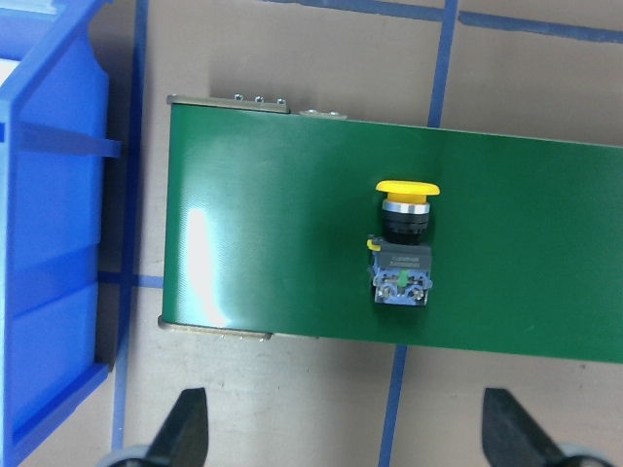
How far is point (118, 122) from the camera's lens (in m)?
0.367

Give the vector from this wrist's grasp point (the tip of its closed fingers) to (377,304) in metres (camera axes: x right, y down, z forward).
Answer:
(0.032, -0.009, 0.157)

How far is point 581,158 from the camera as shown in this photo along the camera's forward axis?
0.305 meters

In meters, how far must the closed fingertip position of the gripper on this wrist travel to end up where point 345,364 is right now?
0.242

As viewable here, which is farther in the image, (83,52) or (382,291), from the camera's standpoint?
(83,52)

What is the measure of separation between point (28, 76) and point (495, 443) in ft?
0.914

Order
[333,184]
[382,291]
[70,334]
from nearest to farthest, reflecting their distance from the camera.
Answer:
[382,291]
[333,184]
[70,334]

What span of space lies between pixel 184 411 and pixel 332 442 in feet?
1.027

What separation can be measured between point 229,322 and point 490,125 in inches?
10.09

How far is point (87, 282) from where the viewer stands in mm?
359

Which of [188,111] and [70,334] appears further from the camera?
[70,334]

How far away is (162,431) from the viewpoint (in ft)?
0.388

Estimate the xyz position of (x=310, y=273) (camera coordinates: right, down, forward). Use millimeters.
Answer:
(-3, 27, 315)

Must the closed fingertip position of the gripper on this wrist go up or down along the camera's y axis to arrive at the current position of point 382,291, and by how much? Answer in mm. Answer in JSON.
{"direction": "up", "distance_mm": 22}

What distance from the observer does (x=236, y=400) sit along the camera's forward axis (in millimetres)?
400

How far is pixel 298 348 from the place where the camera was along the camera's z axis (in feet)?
1.291

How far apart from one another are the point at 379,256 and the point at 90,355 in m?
0.262

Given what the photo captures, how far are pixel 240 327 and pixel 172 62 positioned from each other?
216 mm

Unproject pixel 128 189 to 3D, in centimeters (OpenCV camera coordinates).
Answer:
(-15.4, -3.8, 37.4)

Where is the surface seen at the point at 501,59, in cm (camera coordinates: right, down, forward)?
(14.9, -14.0, 35.8)

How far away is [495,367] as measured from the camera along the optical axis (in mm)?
395

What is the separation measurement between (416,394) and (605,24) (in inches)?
13.43

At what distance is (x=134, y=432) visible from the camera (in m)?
0.405

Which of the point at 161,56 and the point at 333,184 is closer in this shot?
the point at 333,184

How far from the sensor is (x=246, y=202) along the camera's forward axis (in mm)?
308

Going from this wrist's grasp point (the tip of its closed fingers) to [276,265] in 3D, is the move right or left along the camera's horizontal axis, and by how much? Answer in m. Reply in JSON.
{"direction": "left", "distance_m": 0.038}

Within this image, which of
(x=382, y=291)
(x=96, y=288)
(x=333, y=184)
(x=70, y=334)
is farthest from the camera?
(x=96, y=288)
